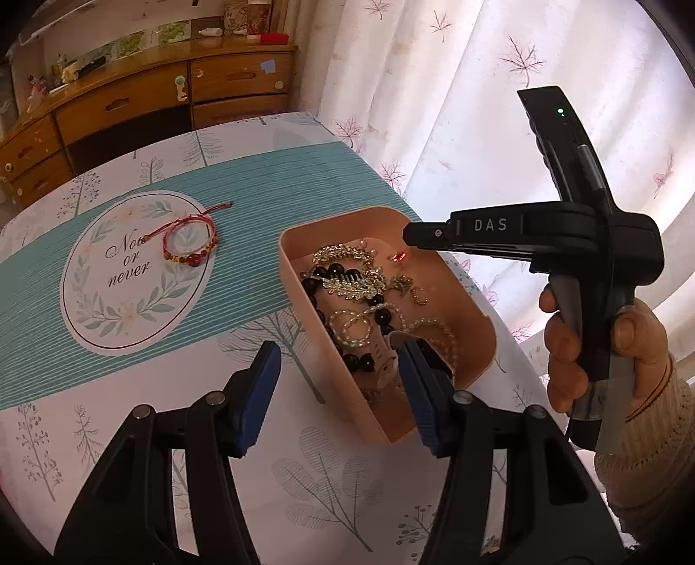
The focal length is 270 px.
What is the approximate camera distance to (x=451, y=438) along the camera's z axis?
62 mm

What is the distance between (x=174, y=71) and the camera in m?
0.505

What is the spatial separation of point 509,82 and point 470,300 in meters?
0.280

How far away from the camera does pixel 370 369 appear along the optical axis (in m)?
0.200

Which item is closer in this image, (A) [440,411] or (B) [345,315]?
(A) [440,411]

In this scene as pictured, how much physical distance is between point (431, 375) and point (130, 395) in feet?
0.732

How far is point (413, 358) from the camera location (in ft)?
0.330

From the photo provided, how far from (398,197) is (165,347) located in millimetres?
320

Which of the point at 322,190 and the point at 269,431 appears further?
the point at 322,190

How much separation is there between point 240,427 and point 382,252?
0.233 metres

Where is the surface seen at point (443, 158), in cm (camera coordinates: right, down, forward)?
(15.2, -16.9, 34.8)

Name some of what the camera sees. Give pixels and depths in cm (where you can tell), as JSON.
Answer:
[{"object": "black bead bracelet", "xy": [321, 299]}, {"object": "teal striped runner", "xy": [269, 187], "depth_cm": 30.5}, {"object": "pearl strand", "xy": [354, 319]}, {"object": "pink tray", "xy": [295, 277], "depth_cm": 19.0}, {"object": "gold leaf hair comb", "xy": [352, 284], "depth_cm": 22.4}, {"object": "wooden dresser", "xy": [174, 100], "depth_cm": 58.5}]

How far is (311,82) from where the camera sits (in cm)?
62.2

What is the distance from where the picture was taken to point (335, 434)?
0.176m

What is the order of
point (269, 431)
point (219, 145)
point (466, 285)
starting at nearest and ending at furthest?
point (269, 431)
point (466, 285)
point (219, 145)

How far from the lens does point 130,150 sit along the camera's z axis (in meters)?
0.628

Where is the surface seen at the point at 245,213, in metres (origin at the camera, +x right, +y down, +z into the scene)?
(-0.104, -0.065, 0.275)

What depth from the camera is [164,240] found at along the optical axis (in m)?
0.227
